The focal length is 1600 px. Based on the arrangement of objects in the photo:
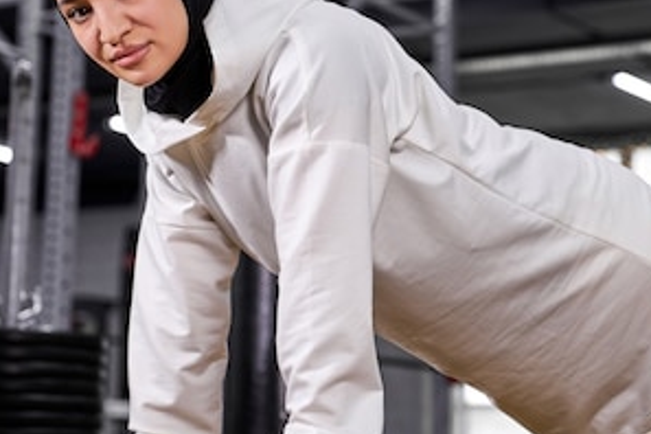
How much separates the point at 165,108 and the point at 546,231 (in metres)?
0.45

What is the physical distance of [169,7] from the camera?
1.74m

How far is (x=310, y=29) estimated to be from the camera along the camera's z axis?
175cm

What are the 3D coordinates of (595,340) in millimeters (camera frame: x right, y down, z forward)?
(316, 146, 1871)

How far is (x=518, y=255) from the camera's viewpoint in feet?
5.97

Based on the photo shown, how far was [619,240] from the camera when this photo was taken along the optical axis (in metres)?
1.84

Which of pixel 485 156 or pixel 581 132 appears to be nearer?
pixel 485 156

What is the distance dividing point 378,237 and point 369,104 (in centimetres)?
16

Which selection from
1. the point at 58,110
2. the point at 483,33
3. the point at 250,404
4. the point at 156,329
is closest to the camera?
the point at 156,329

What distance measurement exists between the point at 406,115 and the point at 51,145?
3.13 m

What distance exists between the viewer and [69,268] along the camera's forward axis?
4755 millimetres

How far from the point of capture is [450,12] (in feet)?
22.5

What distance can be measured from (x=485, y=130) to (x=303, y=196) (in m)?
0.30

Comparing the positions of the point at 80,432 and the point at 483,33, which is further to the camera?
the point at 483,33

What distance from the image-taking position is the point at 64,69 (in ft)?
15.6

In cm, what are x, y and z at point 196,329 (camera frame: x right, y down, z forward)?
(-16, 14, 196)

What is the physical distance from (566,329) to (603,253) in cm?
10

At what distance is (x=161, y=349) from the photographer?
1.96 m

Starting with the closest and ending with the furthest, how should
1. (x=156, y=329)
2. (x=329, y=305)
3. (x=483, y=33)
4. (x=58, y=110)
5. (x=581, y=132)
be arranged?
1. (x=329, y=305)
2. (x=156, y=329)
3. (x=58, y=110)
4. (x=483, y=33)
5. (x=581, y=132)

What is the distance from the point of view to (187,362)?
1950 millimetres

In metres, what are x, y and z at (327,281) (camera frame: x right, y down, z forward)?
(0.00, 0.07, 1.65)

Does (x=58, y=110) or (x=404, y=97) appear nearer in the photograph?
(x=404, y=97)
